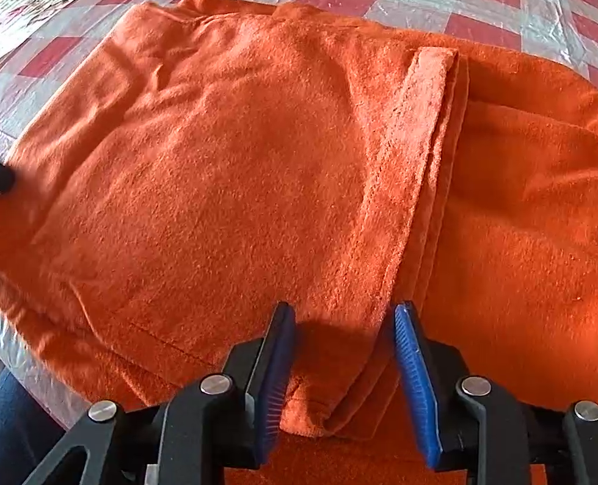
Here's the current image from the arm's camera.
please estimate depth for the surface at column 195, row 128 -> Looking through the camera, the surface at column 195, row 128 is about 17 centimetres away.
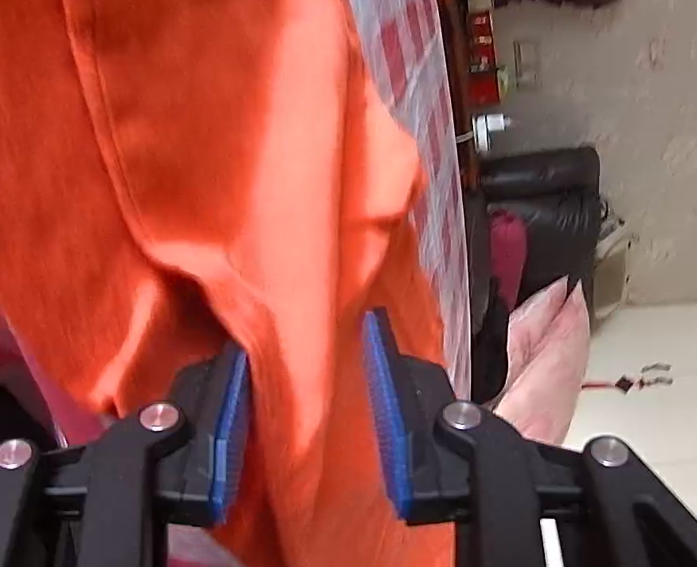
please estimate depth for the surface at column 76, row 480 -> Looking through the camera, the surface at column 76, row 480 is about 7 centimetres away.
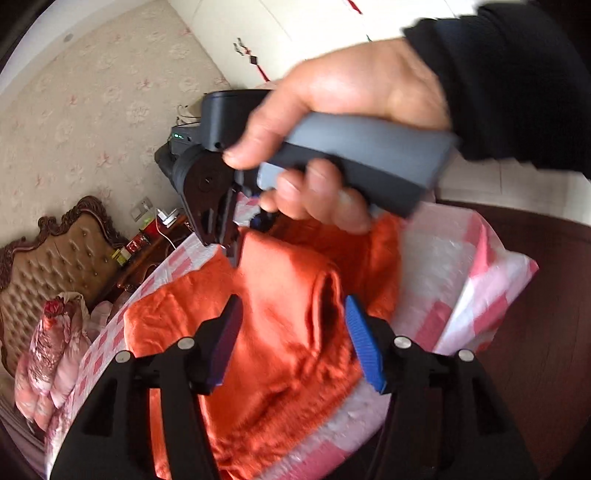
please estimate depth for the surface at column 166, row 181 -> Looking through the camera, the surface at column 166, row 181 is about 137 centimetres away.
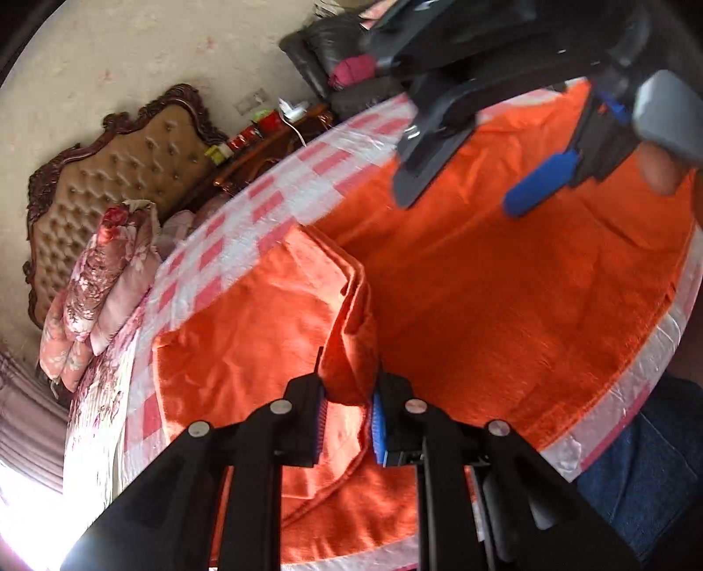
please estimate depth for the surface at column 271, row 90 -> Looking through the camera, the surface at column 271, row 90 is about 112 centimetres away.
